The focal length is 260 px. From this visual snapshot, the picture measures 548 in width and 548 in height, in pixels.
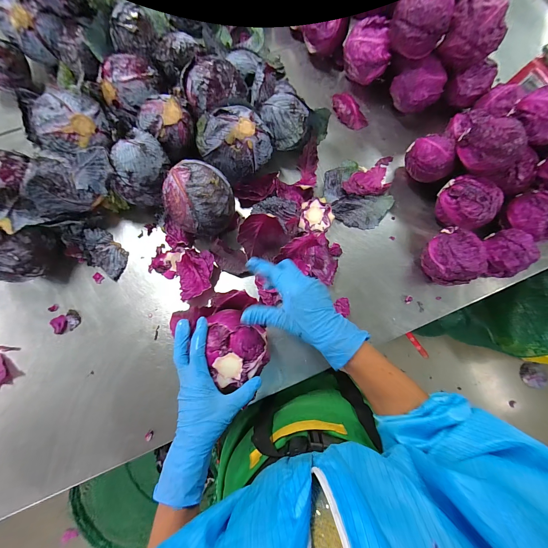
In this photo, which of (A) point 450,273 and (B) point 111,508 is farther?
(B) point 111,508

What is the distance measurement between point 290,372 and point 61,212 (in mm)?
520

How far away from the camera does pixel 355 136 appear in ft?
1.946

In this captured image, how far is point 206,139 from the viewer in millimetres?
492

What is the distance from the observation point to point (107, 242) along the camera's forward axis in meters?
0.523

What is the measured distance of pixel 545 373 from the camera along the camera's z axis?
1.186 m

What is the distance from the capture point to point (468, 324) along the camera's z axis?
0.950 meters

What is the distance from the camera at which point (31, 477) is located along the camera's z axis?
0.427 metres

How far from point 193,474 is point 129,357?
0.815ft

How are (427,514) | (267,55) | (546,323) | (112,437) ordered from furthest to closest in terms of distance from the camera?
1. (546,323)
2. (267,55)
3. (112,437)
4. (427,514)

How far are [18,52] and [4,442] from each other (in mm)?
806

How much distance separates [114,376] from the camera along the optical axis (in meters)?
0.455

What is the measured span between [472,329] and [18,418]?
1274 millimetres

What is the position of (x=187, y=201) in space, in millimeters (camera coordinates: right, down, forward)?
(-144, -120, 429)

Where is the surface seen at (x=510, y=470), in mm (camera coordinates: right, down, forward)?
(210, 175, 231)

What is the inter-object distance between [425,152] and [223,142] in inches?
15.33

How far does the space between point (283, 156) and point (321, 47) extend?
0.283 metres

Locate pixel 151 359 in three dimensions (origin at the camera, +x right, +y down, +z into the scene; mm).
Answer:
(-223, 155, 472)

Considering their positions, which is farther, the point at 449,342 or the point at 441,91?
the point at 449,342

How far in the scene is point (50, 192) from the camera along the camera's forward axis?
1.496 feet

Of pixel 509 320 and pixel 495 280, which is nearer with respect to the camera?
pixel 495 280

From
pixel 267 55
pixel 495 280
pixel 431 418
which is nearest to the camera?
pixel 431 418

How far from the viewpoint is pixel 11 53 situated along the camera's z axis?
22.51 inches
